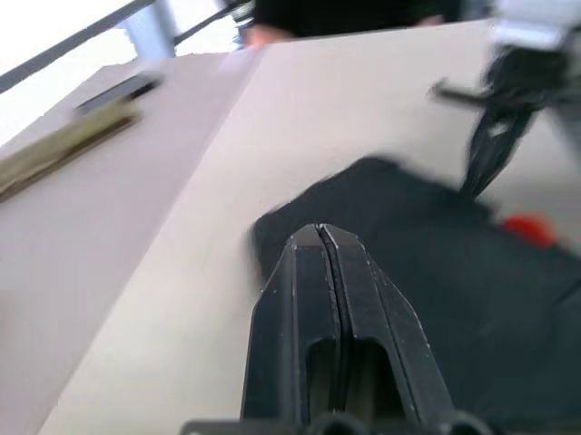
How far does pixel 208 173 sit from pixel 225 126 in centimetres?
10.6

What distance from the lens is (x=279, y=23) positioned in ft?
2.674

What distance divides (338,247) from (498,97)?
0.734ft

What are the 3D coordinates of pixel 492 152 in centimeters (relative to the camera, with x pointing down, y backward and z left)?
(-4.7, -25.4, -14.4)

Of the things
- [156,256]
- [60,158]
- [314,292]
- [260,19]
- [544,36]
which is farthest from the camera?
[260,19]

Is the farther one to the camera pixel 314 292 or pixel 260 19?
pixel 260 19

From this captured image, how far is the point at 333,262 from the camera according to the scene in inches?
2.88

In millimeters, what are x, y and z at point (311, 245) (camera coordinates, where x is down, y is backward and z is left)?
(6, -78, -4)

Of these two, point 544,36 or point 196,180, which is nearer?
point 544,36

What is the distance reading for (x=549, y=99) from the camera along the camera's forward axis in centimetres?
21.9

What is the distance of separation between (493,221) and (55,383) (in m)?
0.337

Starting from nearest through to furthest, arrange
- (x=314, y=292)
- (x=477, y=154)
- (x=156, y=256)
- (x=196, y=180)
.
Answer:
(x=314, y=292) → (x=477, y=154) → (x=156, y=256) → (x=196, y=180)

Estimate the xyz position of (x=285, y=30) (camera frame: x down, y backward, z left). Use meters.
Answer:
(-0.433, -0.818, 0.013)

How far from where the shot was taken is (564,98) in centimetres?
22.2

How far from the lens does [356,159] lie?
37.7 cm

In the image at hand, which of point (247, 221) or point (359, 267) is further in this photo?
point (247, 221)

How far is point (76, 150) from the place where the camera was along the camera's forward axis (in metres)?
0.502

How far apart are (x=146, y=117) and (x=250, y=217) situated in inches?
12.95

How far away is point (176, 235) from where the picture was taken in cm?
34.2

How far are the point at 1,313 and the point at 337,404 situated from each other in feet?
1.202

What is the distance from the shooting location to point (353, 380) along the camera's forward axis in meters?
0.063

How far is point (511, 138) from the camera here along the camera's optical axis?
0.805ft

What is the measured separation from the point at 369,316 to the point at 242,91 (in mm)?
548
